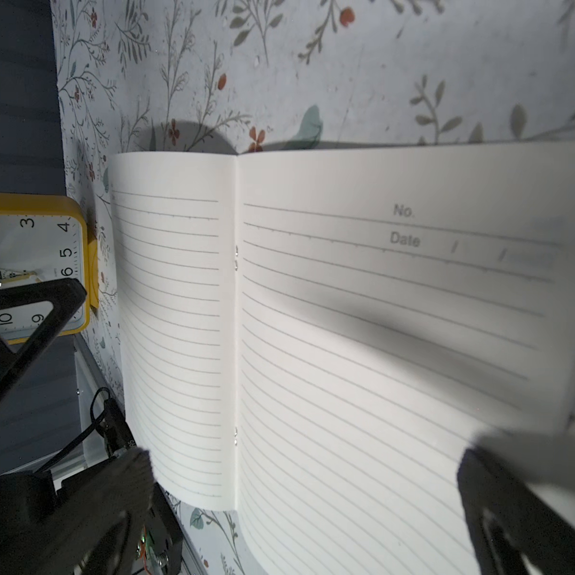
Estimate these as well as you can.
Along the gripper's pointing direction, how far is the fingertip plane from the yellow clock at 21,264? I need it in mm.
236
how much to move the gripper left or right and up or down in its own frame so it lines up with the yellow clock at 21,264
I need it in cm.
29.5 to the left and 4.4 down
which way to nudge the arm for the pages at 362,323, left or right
right
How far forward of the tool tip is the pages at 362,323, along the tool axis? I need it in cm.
3.6
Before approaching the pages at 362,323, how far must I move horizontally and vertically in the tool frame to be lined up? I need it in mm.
18 to the right and 23 up
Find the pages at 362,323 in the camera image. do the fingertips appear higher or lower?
lower
